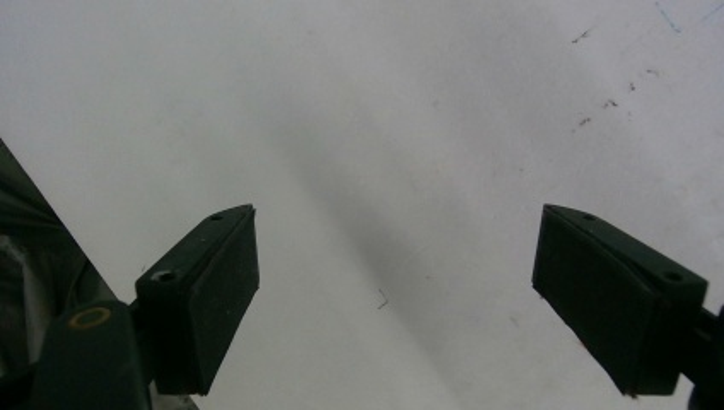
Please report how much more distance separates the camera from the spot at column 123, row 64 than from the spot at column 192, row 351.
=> Approx. 9.5 cm
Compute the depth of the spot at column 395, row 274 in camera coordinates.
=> Approx. 15.4 cm
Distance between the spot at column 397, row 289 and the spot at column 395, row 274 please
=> Approx. 0.7 cm
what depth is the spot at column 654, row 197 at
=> Approx. 14.1 cm
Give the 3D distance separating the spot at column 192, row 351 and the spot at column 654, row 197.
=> Approx. 16.4 cm
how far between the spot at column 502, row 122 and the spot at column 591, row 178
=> Approx. 4.1 cm
